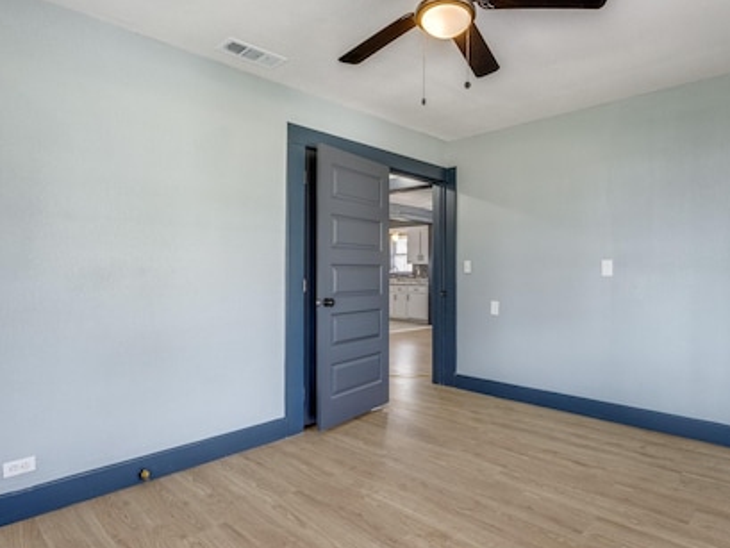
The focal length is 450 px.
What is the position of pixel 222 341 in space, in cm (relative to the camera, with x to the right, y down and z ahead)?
(-90, 45, 310)

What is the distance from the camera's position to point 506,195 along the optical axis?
13.6ft

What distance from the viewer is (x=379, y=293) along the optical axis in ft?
12.9

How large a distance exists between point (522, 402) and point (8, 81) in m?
4.10

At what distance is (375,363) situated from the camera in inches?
152

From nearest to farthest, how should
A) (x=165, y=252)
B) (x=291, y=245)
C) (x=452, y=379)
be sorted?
(x=165, y=252), (x=291, y=245), (x=452, y=379)

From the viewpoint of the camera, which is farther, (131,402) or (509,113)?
(509,113)

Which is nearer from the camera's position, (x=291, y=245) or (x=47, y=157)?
(x=47, y=157)

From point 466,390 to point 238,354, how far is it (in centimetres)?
237

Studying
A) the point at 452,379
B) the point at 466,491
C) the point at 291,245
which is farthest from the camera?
the point at 452,379

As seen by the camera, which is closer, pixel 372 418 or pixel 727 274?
pixel 727 274

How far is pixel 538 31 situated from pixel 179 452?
3233mm

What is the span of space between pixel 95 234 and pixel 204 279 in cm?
62

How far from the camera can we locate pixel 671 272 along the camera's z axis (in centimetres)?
302

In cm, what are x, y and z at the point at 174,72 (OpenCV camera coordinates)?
(-112, -122, 292)

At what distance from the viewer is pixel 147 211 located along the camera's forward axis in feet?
9.20

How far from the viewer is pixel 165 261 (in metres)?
2.87

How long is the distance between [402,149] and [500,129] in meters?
0.98

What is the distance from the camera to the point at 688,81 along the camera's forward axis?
2917mm

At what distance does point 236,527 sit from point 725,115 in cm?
389

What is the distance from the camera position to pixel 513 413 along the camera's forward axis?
3660 millimetres

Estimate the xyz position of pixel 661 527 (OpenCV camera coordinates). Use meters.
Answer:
(1.40, 1.19, 1.90)

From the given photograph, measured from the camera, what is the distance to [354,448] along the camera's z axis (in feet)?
10.0
